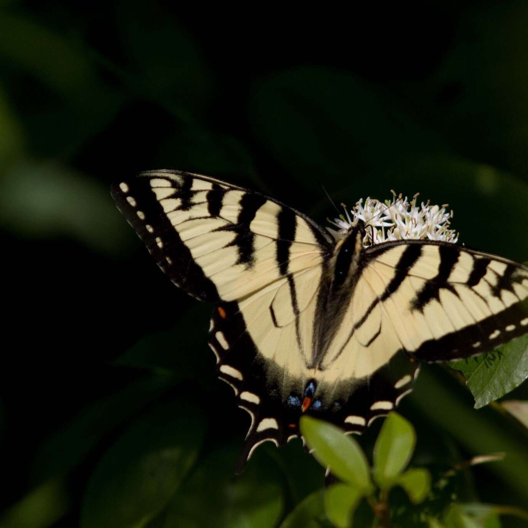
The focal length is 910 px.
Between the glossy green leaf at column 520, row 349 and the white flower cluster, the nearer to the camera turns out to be the glossy green leaf.
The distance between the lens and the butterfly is 0.202m.
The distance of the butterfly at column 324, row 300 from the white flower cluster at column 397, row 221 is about 0.028m.
